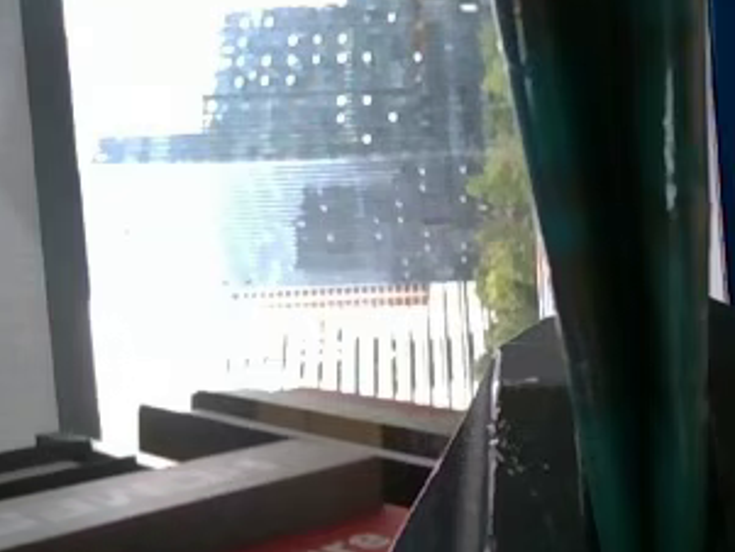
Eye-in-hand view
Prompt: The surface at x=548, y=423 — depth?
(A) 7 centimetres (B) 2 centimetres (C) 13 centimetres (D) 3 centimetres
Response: A

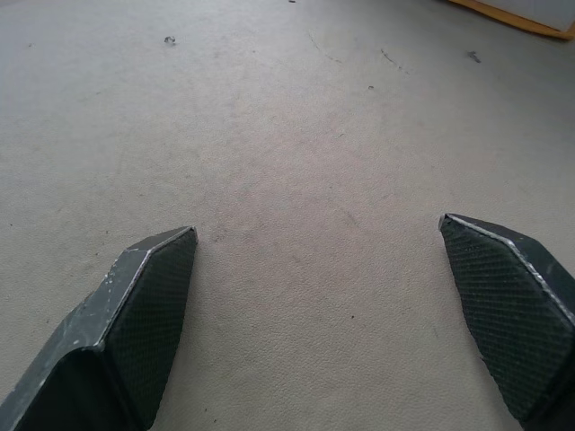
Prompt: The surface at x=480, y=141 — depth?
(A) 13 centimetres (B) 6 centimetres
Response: A

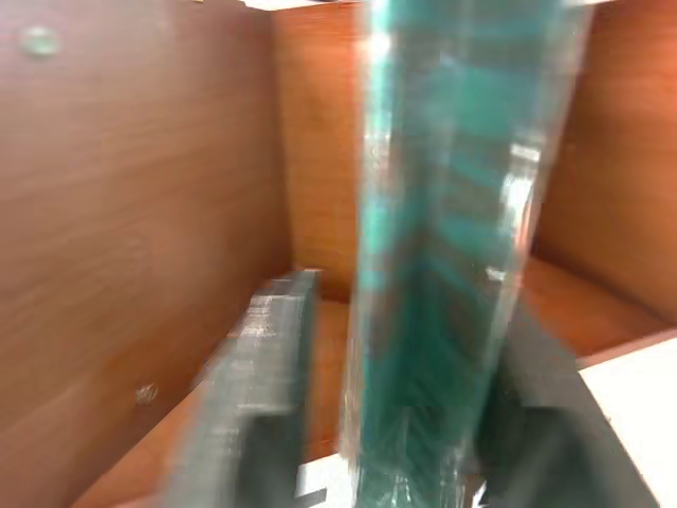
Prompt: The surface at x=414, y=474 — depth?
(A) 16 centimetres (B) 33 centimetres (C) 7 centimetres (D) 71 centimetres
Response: C

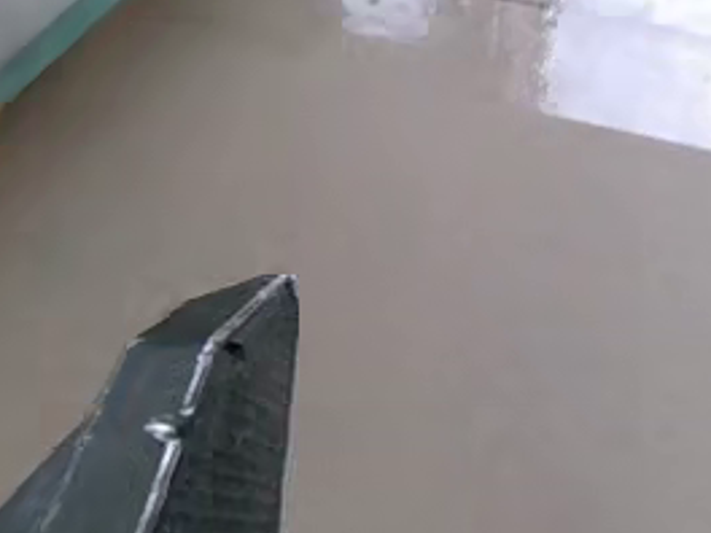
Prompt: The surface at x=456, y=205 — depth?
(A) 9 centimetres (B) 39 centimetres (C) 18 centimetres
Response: C

